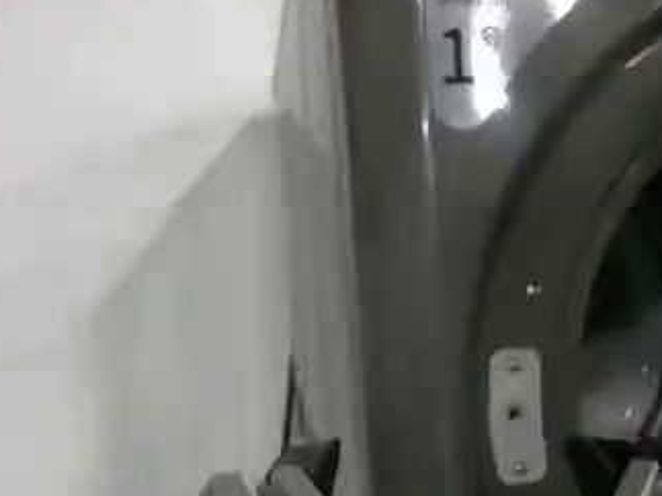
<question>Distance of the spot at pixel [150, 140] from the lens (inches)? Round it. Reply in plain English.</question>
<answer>The spot at pixel [150, 140] sits 47 in from the camera.</answer>
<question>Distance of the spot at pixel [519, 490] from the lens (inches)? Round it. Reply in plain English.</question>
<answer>The spot at pixel [519, 490] sits 15 in from the camera.</answer>
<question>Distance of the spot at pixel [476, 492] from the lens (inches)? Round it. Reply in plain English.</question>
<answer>The spot at pixel [476, 492] sits 15 in from the camera.</answer>
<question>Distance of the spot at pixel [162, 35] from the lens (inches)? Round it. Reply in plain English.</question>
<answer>The spot at pixel [162, 35] sits 48 in from the camera.</answer>
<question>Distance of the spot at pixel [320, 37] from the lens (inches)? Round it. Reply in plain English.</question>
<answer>The spot at pixel [320, 37] sits 18 in from the camera.</answer>
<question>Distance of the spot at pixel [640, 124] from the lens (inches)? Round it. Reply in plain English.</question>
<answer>The spot at pixel [640, 124] sits 17 in from the camera.</answer>
